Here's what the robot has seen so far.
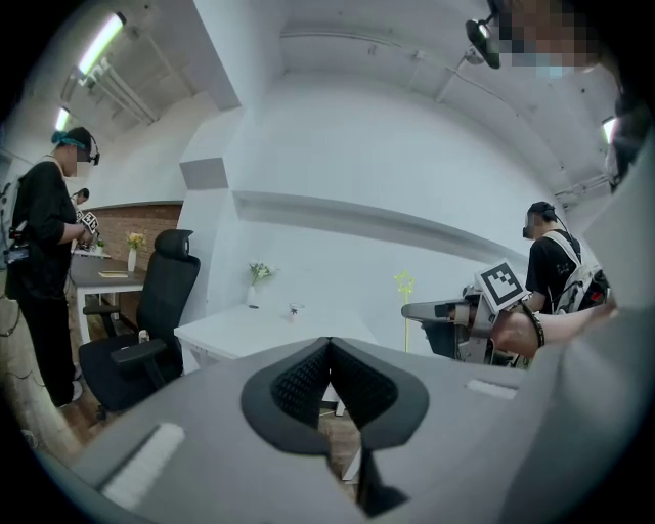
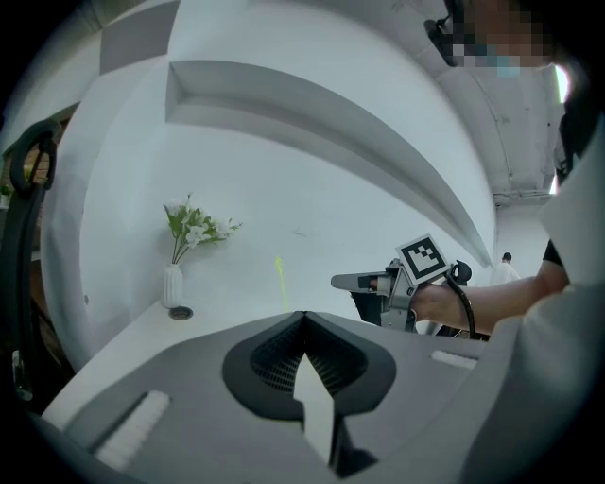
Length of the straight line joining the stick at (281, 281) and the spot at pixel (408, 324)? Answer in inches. 14.5
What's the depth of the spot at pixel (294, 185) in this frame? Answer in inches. 17.9
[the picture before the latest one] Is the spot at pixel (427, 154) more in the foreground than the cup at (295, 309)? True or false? False
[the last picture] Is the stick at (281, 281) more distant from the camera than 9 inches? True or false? True
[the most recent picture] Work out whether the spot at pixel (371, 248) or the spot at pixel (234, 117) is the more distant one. spot at pixel (371, 248)
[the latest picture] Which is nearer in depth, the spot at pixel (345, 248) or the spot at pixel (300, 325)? spot at pixel (300, 325)
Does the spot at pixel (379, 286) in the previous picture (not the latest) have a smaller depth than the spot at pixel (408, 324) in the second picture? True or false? False
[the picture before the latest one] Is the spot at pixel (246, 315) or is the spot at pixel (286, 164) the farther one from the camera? spot at pixel (286, 164)
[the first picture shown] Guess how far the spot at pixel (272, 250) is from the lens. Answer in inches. 39.6
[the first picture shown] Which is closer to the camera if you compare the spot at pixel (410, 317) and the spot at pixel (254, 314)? spot at pixel (410, 317)
